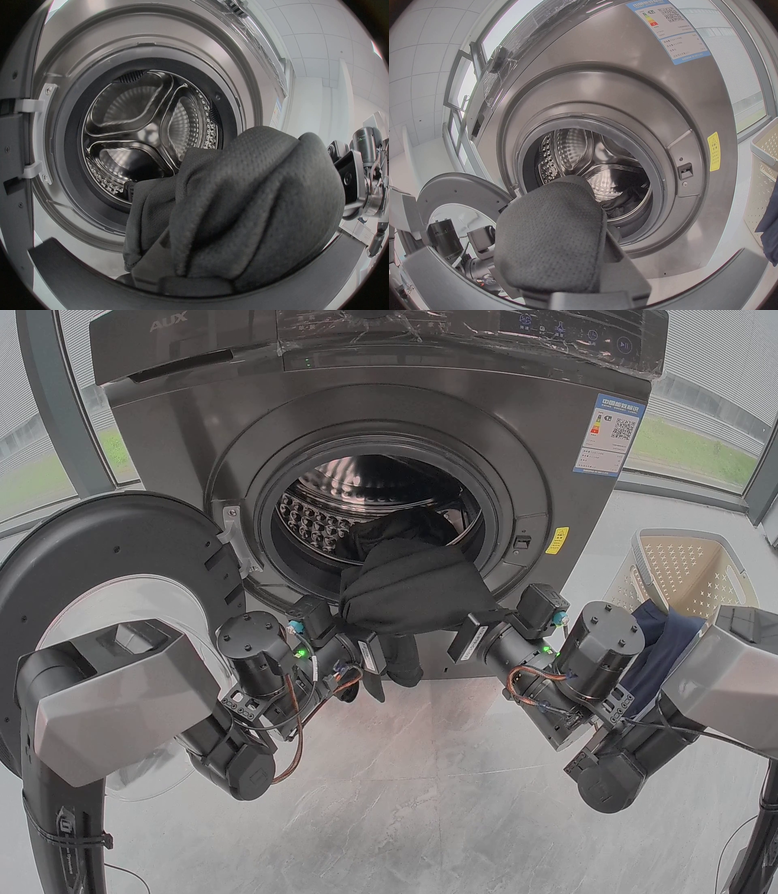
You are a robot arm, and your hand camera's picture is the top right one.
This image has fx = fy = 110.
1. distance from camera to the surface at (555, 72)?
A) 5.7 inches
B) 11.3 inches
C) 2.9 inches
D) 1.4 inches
A
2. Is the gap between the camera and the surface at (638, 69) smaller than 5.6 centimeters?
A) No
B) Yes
A
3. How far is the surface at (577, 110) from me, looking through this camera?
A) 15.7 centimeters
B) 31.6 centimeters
A
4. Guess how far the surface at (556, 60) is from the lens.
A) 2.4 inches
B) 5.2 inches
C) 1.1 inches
B
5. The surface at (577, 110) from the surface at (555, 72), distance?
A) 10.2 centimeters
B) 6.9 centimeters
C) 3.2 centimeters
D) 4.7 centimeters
B
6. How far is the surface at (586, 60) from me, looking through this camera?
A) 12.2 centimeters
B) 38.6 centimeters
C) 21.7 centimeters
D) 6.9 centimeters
A
